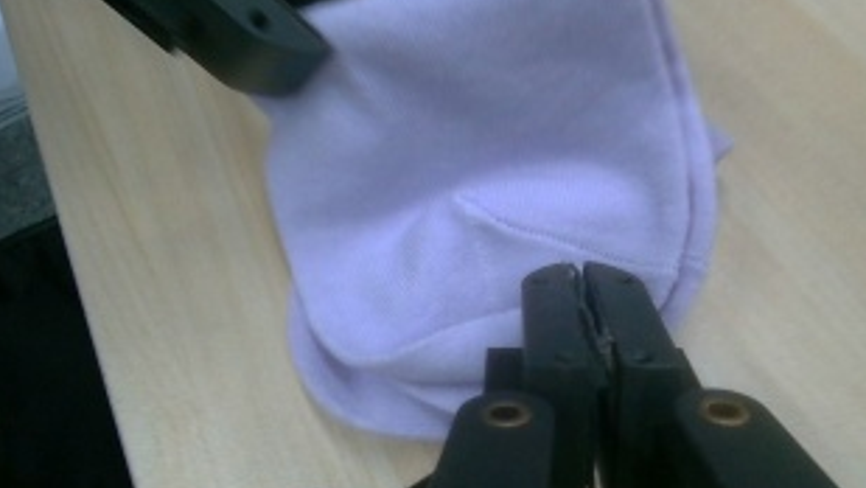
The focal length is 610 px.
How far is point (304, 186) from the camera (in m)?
0.11
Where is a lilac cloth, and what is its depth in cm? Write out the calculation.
Location: (494, 147)
Edge pixels: (289, 258), (692, 88)
Size in pixels = sqrt((692 - 289)^2 + (258 - 88)^2) = 437 px
Real size: about 7.9 cm
Depth = focal length * real size / size in pixels = 610 * 7.9 / 437 = 11.0 cm
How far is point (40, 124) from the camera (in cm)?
16.7
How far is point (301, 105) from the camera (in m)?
0.10
